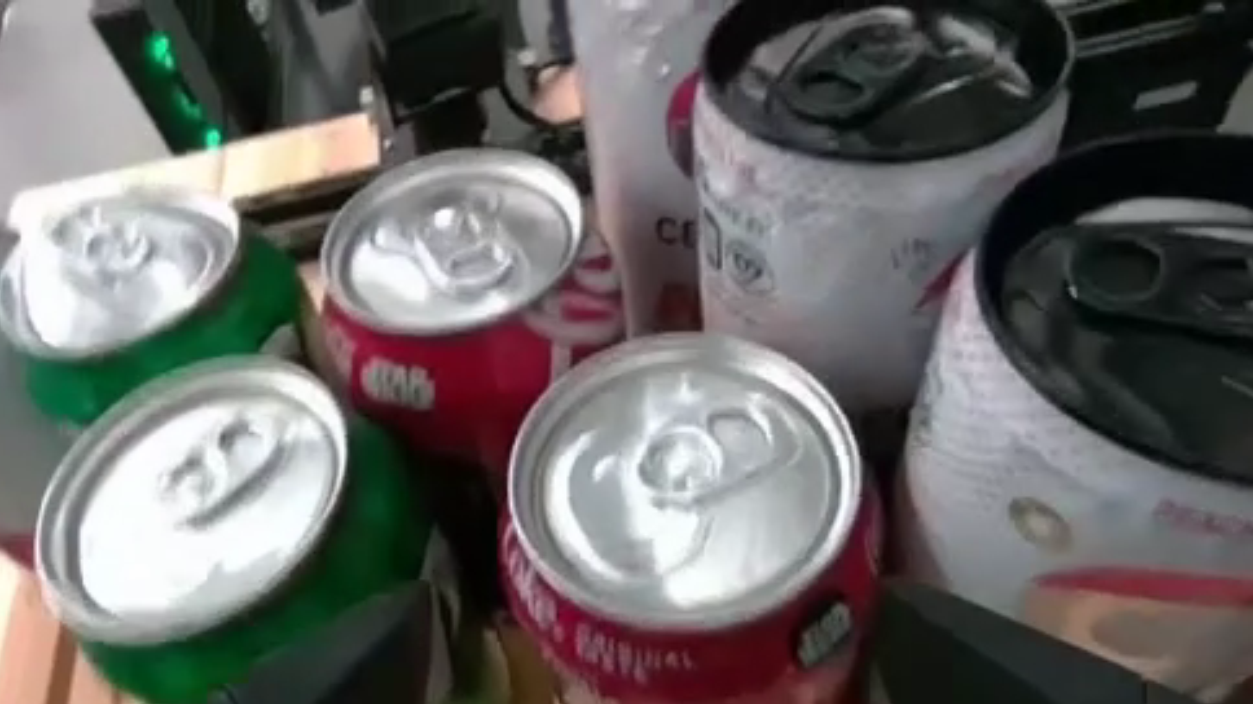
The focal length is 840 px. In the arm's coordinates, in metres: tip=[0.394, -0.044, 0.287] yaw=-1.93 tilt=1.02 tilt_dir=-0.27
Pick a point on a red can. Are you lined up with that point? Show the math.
Red can: at (687, 560)
Where the gripper would land if lowered vertically: (662, 618)
Offset right in the picture ≈ 0.004 m
Offset up in the picture ≈ 0.008 m
Picture right, in the arm's axes = (cos(yaw), sin(yaw)) = (cos(-1.93), sin(-1.93)) = (-0.352, -0.936)
Picture up, in the arm's axes = (-sin(yaw), cos(yaw)) = (0.936, -0.352)
Move = offset right * picture right + offset up * picture up = 0.004 * (-0.352, -0.936) + 0.008 * (0.936, -0.352) = (0.006, -0.007) m
New position = tip + move = (0.394, -0.044) + (0.006, -0.007) = (0.400, -0.051) m
Length of the move = sqrt(0.006^2 + (-0.007)^2) = 0.009 m
Lined up (within 0.02 m)? 0.009 < 0.02, so yes
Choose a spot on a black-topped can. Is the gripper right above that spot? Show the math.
Black-topped can: at (1202, 389)
Where the gripper would land if lowered vertically: (662, 618)
Offset right in the picture ≈ 0.059 m
Offset up in the picture ≈ 0.007 m
Picture right, in the arm's axes = (cos(yaw), sin(yaw)) = (cos(-1.93), sin(-1.93)) = (-0.352, -0.936)
Picture up, in the arm's axes = (-sin(yaw), cos(yaw)) = (0.936, -0.352)
Move = offset right * picture right + offset up * picture up = 0.059 * (-0.352, -0.936) + 0.007 * (0.936, -0.352) = (-0.014, -0.058) m
New position = tip + move = (0.394, -0.044) + (-0.014, -0.058) = (0.380, -0.102) m
Length of the move = sqrt((-0.014)^2 + (-0.058)^2) = 0.060 m
Lined up (within 0.02 m)? 0.060 >= 0.02, so no
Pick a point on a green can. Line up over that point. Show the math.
Green can: at (208, 518)
Where the gripper would land if lowered vertically: (662, 618)
Offset right in the picture ≈ -0.073 m
Offset up in the picture ≈ 0.026 m
Picture right, in the arm's axes = (cos(yaw), sin(yaw)) = (cos(-1.93), sin(-1.93)) = (-0.352, -0.936)
Picture up, in the arm's axes = (-sin(yaw), cos(yaw)) = (0.936, -0.352)
Move = offset right * picture right + offset up * picture up = -0.073 * (-0.352, -0.936) + 0.026 * (0.936, -0.352) = (0.050, 0.059) m
New position = tip + move = (0.394, -0.044) + (0.050, 0.059) = (0.444, 0.015) m
Length of the move = sqrt(0.050^2 + 0.059^2) = 0.077 m
Lined up to begin with (within 0.02 m)? 0.077 >= 0.02, so no
